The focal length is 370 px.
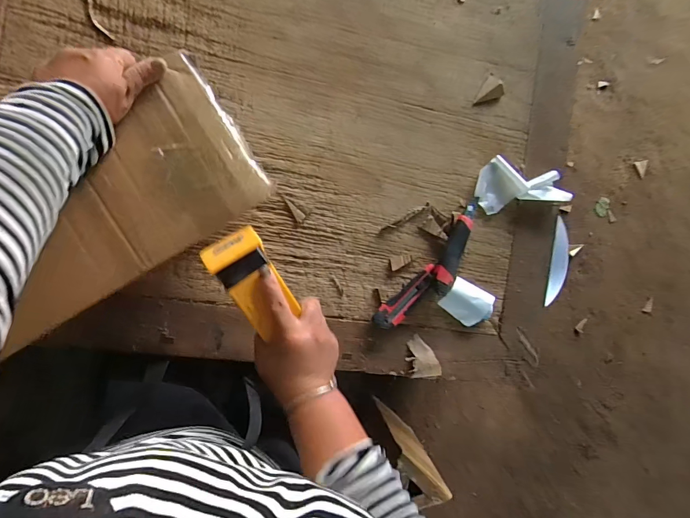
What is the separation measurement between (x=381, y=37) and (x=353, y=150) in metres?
0.182

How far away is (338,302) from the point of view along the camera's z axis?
0.618 metres

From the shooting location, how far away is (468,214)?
2.071 feet

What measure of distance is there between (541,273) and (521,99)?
30.5 centimetres

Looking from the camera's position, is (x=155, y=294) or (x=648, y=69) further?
(x=648, y=69)

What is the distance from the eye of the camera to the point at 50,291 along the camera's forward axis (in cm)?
37.0

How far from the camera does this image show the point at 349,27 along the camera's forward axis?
1.929 ft

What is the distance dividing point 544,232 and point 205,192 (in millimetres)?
555

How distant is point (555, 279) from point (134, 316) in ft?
3.127

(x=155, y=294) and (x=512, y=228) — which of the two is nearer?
(x=155, y=294)

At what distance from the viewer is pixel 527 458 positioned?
4.610 ft

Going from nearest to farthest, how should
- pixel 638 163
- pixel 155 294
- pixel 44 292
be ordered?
1. pixel 44 292
2. pixel 155 294
3. pixel 638 163

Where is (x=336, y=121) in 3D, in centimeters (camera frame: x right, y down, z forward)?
(-1.4, -22.1, 60.1)

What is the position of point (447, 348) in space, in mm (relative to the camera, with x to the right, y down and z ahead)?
(179, 156, 652)

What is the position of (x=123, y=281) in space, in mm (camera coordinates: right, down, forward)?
(-234, 24, 393)

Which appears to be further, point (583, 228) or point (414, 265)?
point (583, 228)

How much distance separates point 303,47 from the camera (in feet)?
1.903

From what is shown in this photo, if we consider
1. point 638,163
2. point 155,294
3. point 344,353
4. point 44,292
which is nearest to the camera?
point 44,292

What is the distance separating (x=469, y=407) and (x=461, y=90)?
110.2cm

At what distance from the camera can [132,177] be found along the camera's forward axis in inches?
15.54

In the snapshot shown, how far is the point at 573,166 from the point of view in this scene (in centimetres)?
133.7

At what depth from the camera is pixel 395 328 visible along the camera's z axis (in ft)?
2.078

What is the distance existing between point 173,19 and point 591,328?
1.627 meters
